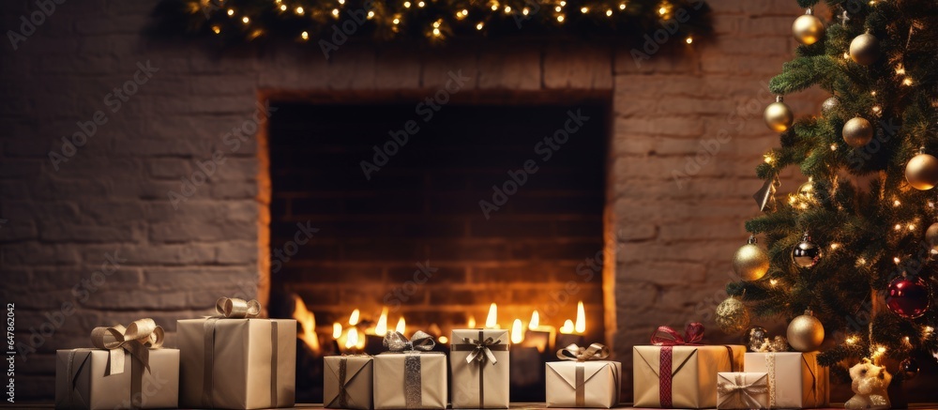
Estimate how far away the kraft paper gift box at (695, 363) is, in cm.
312.7
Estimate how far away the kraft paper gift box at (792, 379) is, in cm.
302.7
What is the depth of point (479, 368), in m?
3.100
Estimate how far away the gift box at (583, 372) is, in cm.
312.7
